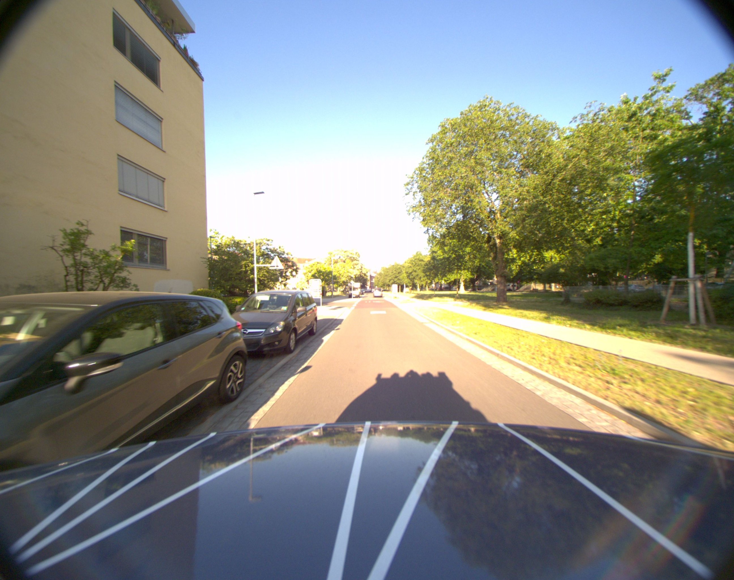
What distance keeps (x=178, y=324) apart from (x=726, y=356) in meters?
9.65

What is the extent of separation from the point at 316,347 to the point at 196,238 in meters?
10.9

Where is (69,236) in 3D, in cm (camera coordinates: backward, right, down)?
(-769, -891, -168)

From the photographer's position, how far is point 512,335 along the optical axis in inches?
335

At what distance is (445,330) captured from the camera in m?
10.3

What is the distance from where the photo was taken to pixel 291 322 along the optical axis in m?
6.66

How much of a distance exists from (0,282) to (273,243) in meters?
34.3

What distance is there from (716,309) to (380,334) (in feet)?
32.4

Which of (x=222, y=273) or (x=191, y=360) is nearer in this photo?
(x=191, y=360)

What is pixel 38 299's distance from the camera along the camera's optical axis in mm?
7479

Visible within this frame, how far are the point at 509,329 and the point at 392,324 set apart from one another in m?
5.09

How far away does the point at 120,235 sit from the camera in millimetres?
9988

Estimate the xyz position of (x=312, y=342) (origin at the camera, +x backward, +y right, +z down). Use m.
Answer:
(-8.59, -1.88, 1.65)

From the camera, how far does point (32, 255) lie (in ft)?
24.2

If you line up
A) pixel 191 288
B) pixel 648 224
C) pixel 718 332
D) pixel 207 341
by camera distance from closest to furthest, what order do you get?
1. pixel 207 341
2. pixel 718 332
3. pixel 191 288
4. pixel 648 224

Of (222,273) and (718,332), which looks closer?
(718,332)

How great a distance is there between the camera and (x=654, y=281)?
2792cm

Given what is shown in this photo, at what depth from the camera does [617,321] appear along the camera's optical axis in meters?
9.12

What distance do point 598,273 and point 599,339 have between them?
87.8ft

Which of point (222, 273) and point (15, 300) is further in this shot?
point (222, 273)

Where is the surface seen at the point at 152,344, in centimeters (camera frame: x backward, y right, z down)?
(-250, -209, 50)

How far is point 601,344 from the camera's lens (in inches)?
262

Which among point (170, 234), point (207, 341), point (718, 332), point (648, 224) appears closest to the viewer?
point (207, 341)
